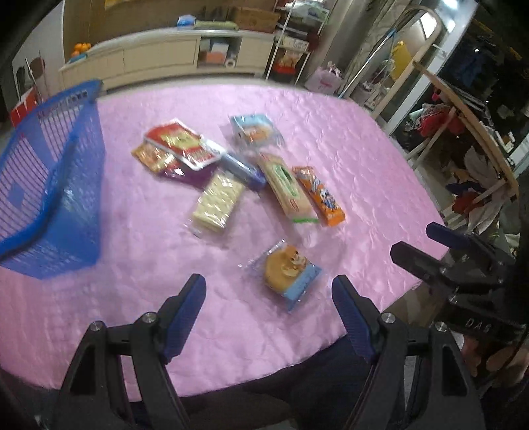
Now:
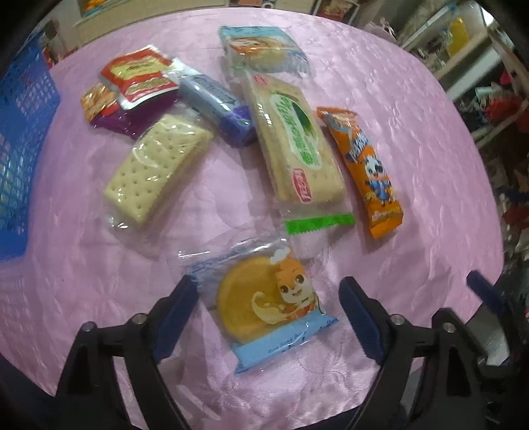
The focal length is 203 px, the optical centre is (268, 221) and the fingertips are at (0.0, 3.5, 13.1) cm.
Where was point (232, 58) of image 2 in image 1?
[245, 141]
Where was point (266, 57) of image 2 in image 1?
[262, 139]
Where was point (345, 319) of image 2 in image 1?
[326, 266]
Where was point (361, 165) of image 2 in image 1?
[318, 193]
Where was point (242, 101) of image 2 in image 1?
[257, 168]
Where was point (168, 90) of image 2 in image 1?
[213, 159]
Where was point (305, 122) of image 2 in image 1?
[288, 176]
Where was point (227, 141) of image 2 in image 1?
[251, 188]
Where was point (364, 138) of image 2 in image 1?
[318, 180]
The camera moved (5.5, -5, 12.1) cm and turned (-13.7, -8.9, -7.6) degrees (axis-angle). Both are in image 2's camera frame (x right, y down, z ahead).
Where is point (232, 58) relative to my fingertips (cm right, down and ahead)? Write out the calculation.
Same point in image 1: (245, 141)
Lens distortion: too large to triangulate
Depth ≈ 11.8 cm
Right of the camera ≈ -2.8 cm
Down from the camera ≈ -12.7 cm
From the fingertips = (right, down, depth) - fingertips = (-2.8, -12.7, 11.8) - (0.0, 3.5, 13.1) = (-2.8, -16.2, -1.3) cm
Between the fingers? no
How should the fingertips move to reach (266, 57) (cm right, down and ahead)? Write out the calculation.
Same point in image 1: (262, 139)
Lens distortion: large, but it mostly cancels out here
Without the rotation = (262, 139) rotated by (13.7, 8.9, 7.6) degrees = (311, 76)
Shift in x = 311 - 266 = 45 px
Pixels from centre = 311 - 268 = 43 px
Depth = (focal length * move right - pixels from centre * move ahead) / shift = (203 * 5.5 - 43 * 12.1) / 45 = (1116.5 - 520.3) / 45 = 596.2 / 45 = 13.2 cm
Right of the camera ≈ -0.1 cm
Down from the camera ≈ -14.1 cm
From the fingertips = (right, down, depth) - fingertips = (-0.1, -14.1, 13.2) - (0.0, 3.5, 13.1) = (-0.1, -17.6, 0.1) cm
Between the fingers? no
